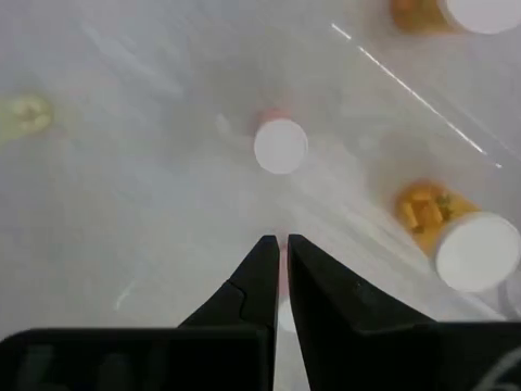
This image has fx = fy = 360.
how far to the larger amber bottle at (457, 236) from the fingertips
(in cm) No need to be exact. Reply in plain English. The larger amber bottle at (457, 236) sits 11 centimeters from the gripper's fingertips.
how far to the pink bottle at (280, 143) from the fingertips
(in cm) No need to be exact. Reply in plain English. The pink bottle at (280, 143) sits 7 centimeters from the gripper's fingertips.
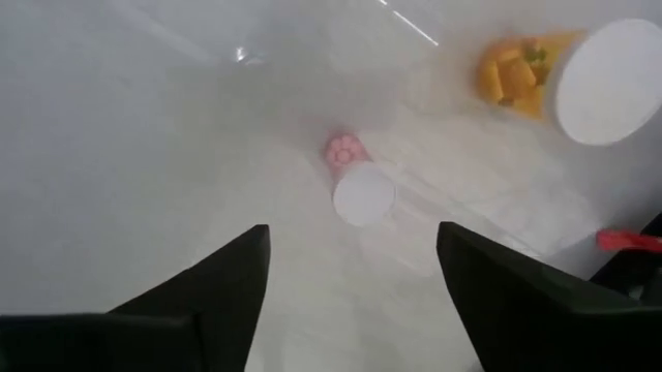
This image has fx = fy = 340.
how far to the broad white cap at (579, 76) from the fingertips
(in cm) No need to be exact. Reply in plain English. The broad white cap at (579, 76) sits 9 centimeters from the gripper's fingertips.
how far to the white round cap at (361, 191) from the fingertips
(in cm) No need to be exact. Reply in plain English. The white round cap at (361, 191) sits 2 centimeters from the gripper's fingertips.
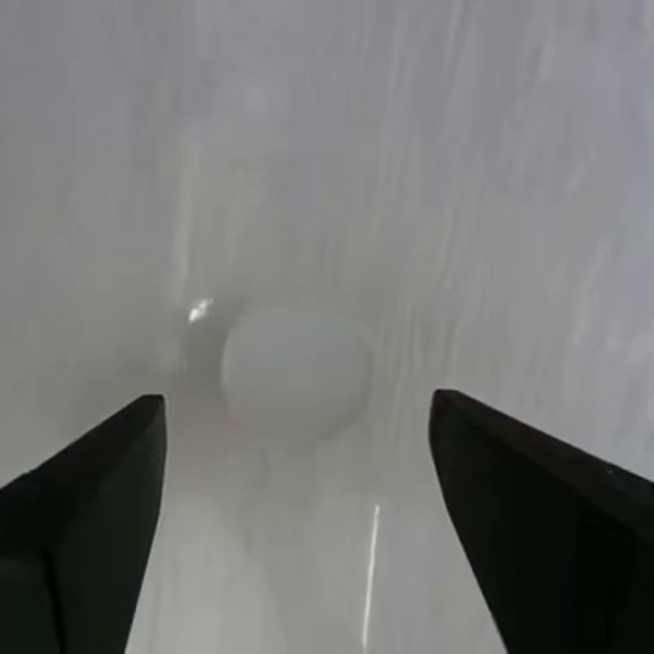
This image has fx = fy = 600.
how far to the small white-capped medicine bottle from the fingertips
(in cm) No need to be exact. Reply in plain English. The small white-capped medicine bottle sits 3 centimeters from the gripper's fingertips.
